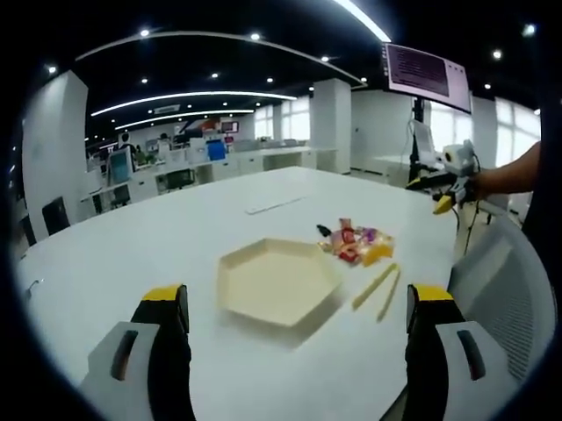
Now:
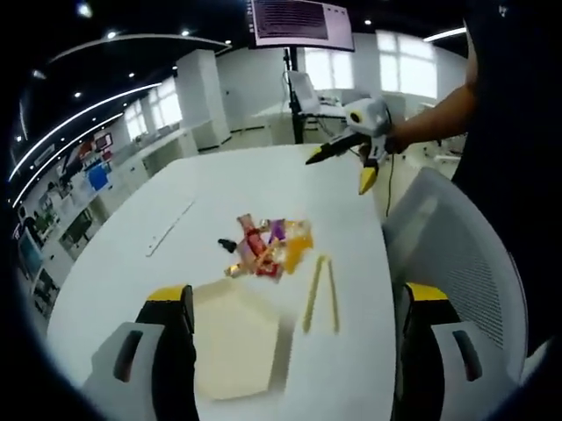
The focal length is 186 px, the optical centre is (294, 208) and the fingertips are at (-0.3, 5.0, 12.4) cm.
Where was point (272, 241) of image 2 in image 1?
[362, 239]
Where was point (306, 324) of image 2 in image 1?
[356, 305]
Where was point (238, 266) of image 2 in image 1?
[326, 245]
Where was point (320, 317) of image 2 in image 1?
[370, 305]
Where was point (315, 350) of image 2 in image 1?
[353, 325]
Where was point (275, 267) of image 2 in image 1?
[355, 255]
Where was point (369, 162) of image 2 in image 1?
[448, 193]
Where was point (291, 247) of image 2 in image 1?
[374, 249]
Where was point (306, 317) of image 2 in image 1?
[357, 300]
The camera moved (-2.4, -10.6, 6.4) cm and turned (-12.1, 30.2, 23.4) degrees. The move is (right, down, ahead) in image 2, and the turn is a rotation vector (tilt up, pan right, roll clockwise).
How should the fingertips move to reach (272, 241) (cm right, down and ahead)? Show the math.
Same point in image 1: (362, 239)
Lens distortion: small
With the camera's turn undone = (362, 239) rotated by (12.1, -30.2, -23.4) degrees = (261, 191)
Parallax in y = 191 - 241 = -50 px
Pixels from centre = 191 - 208 = -17 px
Depth = (focal length * move down - pixels from centre * move ahead) / parallax = (186 * (-10.6) - (-17) * 6.4) / (-50) = (-1971.6 - (-108.8)) / (-50) = -1862.8 / (-50) = 37.3 cm
Right of the camera: about -4.3 cm
Down from the camera: about 6.8 cm
From the fingertips = (right, down, depth) - fingertips = (-4.3, 6.8, 37.3) - (-0.3, 5.0, 12.4) = (-4.0, 1.8, 24.9) cm
Would the fingertips close on that exact spot? no
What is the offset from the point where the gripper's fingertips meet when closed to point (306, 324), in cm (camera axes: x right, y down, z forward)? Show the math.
Same point in image 1: (356, 305)
Lens distortion: too large to triangulate
Estimated depth: about 24.2 cm
Right of the camera: about 2.0 cm
Down from the camera: about 17.8 cm
From the fingertips = (right, down, depth) - fingertips = (2.0, 17.8, 24.2) - (-0.3, 5.0, 12.4) = (2.3, 12.8, 11.8) cm
Would the fingertips close on that exact spot? no
